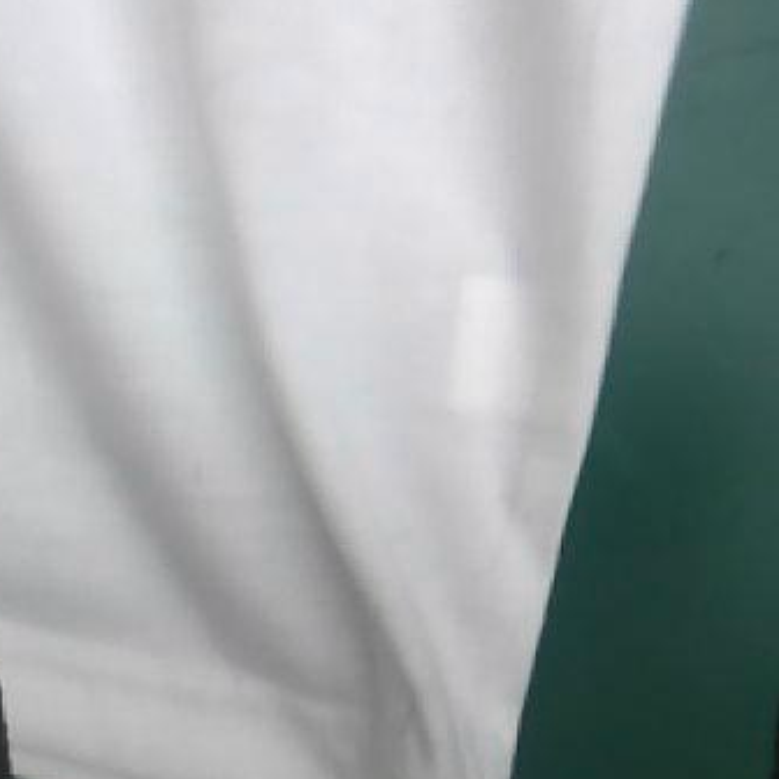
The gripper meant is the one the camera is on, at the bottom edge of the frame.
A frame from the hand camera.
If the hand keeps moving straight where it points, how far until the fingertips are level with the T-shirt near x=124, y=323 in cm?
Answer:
7.4
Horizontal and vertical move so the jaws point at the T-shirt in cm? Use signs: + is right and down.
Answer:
(-4.1, -2.8)
